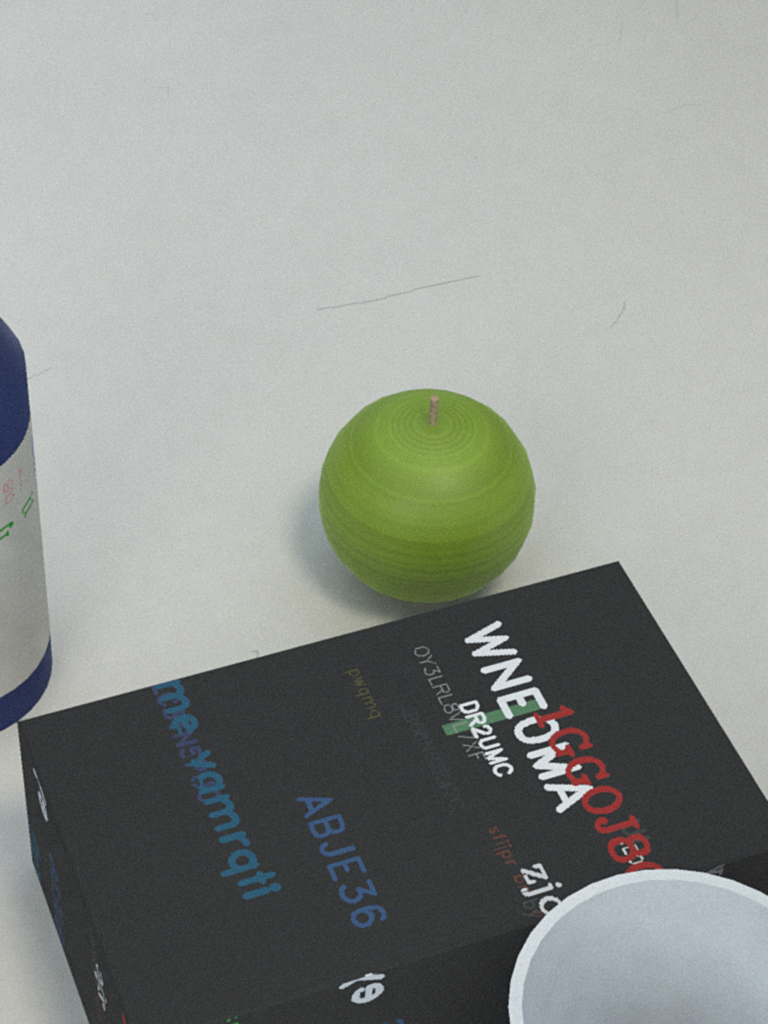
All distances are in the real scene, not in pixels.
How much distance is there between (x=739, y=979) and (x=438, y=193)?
1.251 feet

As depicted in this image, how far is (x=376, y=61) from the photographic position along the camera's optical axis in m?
0.92

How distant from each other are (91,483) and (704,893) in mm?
277

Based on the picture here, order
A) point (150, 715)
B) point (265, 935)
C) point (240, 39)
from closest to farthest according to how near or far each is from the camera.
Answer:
1. point (265, 935)
2. point (150, 715)
3. point (240, 39)

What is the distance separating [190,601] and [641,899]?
210 mm

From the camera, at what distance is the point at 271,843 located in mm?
581

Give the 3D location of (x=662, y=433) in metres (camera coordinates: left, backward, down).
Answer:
(-0.093, -0.782, -0.026)

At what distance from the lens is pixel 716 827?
23.25 inches

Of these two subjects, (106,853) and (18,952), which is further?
(18,952)

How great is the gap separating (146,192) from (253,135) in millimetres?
53

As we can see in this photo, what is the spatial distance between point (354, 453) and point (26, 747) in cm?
14.7

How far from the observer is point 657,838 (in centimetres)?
58.7

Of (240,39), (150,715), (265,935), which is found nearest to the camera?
(265,935)

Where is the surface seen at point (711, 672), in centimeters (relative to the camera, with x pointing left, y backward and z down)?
(-9.9, -71.0, 4.9)

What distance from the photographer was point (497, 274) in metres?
0.84

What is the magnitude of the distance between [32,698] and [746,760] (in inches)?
8.28

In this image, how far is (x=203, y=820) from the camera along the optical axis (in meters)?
0.58

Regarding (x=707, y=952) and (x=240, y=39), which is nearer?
(x=707, y=952)

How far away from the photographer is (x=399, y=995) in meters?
0.57

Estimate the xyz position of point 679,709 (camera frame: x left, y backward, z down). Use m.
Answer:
(-0.078, -0.617, 0.052)

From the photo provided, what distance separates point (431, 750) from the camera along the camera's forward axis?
0.60 metres

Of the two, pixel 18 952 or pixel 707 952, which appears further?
pixel 18 952

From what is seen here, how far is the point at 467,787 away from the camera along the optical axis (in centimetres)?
59.6
